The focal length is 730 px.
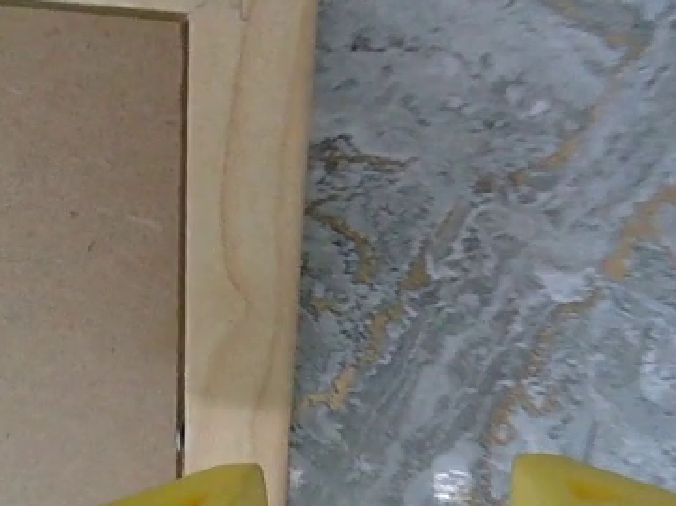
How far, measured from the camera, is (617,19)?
4.00 inches

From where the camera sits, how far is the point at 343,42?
4.05 inches

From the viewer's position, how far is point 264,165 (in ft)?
0.32

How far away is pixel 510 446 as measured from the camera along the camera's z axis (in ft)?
0.42

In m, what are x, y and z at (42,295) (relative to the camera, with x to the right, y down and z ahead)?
(-0.042, 0.006, 0.107)

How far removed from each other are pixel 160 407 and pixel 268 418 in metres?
0.02

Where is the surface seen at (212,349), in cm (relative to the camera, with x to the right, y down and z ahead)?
(-1.8, 1.4, 10.6)

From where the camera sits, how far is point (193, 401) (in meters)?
0.11

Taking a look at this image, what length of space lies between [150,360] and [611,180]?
2.95 inches

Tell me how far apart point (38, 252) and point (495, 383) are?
0.244 ft

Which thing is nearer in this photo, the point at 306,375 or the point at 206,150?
the point at 206,150

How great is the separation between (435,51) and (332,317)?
0.04 meters

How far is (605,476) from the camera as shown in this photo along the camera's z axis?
0.270 feet

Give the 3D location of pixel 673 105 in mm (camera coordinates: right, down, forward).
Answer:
(50, -22, 106)

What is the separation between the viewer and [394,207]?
0.11 metres

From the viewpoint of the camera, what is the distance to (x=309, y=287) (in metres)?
0.12

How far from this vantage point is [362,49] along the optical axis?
10.3 centimetres

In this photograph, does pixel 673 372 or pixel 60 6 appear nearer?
pixel 60 6

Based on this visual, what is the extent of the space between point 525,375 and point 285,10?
0.07 metres
